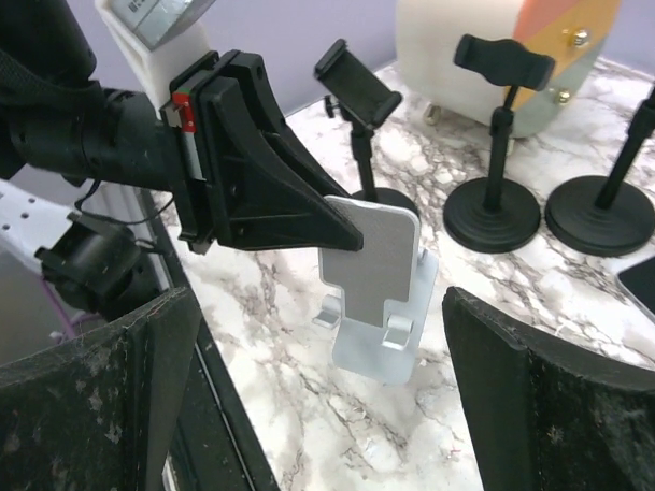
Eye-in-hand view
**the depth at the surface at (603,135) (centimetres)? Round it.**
55 centimeters

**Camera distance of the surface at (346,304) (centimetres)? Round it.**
29 centimeters

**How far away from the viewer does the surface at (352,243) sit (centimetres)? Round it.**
25 centimeters

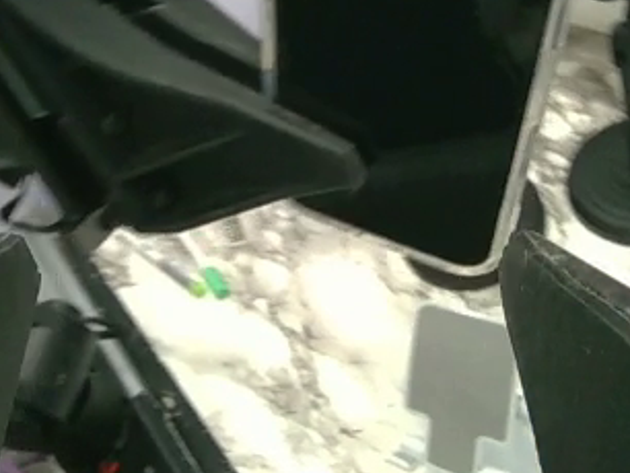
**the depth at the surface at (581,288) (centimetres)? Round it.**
11 centimeters

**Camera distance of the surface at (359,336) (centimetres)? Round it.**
61 centimeters

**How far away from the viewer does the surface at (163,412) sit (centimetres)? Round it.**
63 centimeters

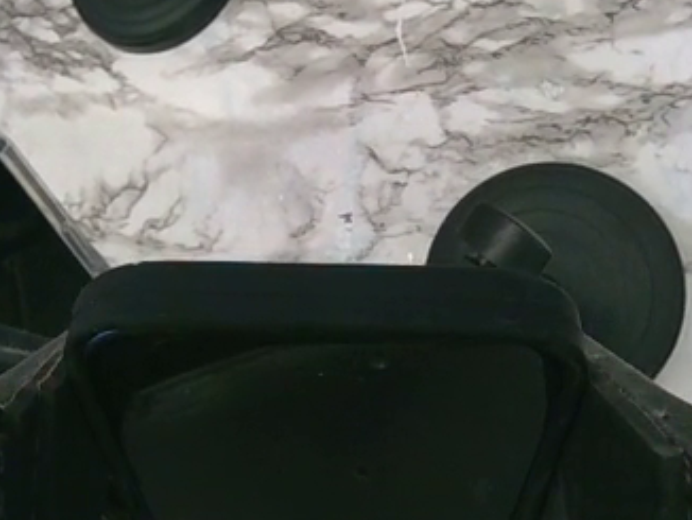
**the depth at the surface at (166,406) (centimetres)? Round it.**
12 centimeters

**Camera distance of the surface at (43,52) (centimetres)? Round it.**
50 centimeters

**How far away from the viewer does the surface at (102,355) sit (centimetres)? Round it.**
11 centimeters

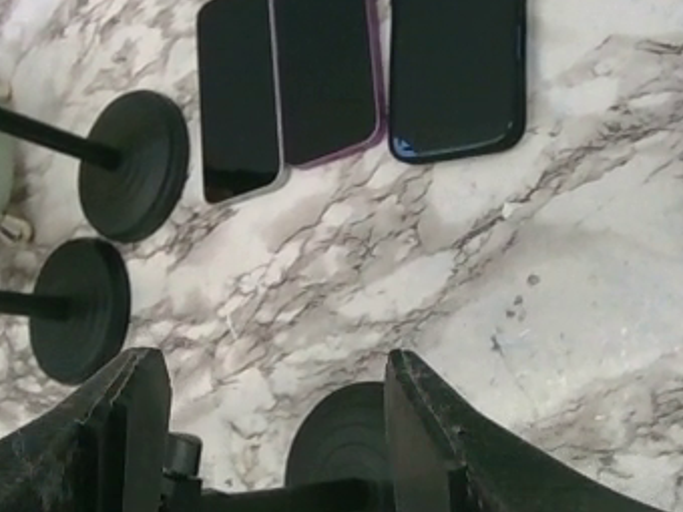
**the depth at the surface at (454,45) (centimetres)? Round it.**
41 centimeters

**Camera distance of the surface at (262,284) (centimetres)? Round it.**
48 centimeters

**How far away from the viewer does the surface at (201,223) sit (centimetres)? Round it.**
52 centimeters

